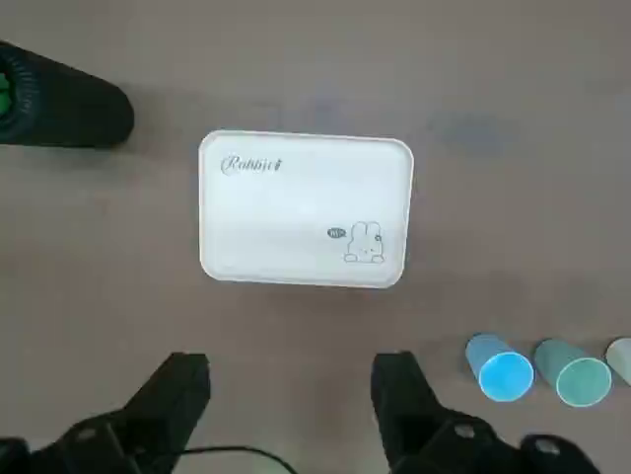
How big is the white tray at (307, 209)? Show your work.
Real size ≈ 31.2 cm
Opposite edges: (198, 204), (409, 214)
Size in the image = √((409 − 198)² + (214 − 204)²) = 211 px
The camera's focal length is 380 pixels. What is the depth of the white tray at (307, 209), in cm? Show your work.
Depth = focal length × real size ÷ size in the image = 380 × 31.2 ÷ 211 = 56.2 cm
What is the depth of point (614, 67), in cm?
52.4
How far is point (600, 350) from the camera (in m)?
0.611
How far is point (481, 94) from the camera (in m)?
0.532
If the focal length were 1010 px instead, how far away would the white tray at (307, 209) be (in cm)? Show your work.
Depth = focal length × real size ÷ size in the image = 1010 × 31.2 ÷ 211 = 149.3 cm
